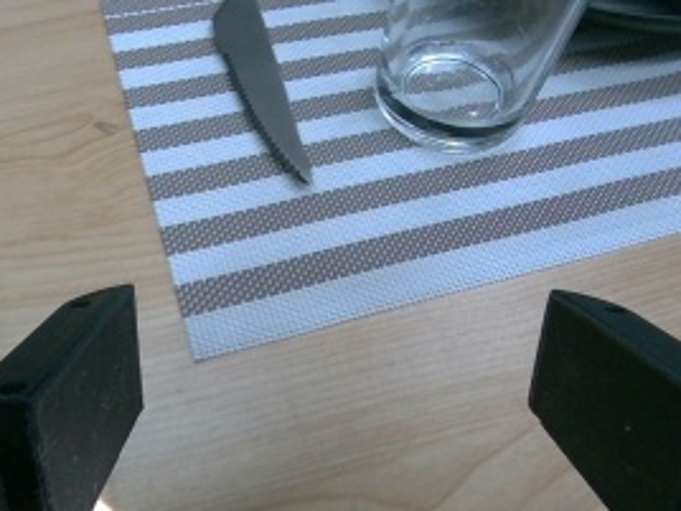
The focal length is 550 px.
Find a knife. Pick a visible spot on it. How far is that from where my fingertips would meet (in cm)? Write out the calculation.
Where the fingertips would meet: at (334, 342), depth ~ 11.4 cm
Knife: at (240, 31), depth ~ 22.4 cm
Ahead = object depth - fingertip depth = 22.4 - 11.4 = 11.0 cm
Right of the fingertips ~ -2.9 cm
Down from the fingertips ~ -11.9 cm
Total distance = sqrt(ahead**2 + right**2 + down**2) = sqrt(11.0**2 + (-2.9)**2 + (-11.9)**2) = 16.5 cm
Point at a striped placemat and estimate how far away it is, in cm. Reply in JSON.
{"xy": [669, 141], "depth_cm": 20.7}
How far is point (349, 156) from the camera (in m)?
0.20
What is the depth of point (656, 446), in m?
0.07
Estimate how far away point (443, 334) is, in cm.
16.5
